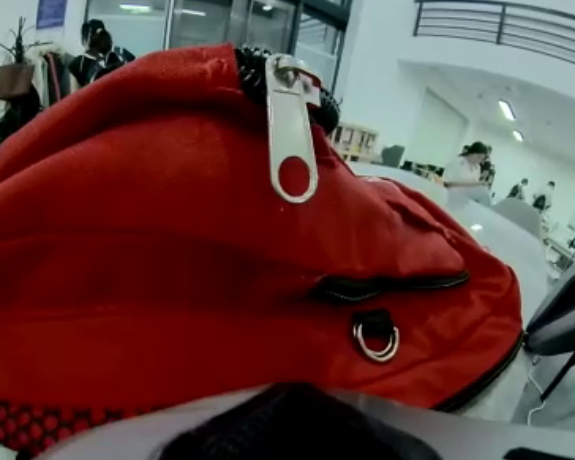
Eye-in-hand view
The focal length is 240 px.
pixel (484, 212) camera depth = 658 mm.
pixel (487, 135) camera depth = 4949 mm.
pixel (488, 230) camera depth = 484 mm.
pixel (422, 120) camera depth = 4781 mm.
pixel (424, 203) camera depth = 322 mm.
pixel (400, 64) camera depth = 3747 mm.
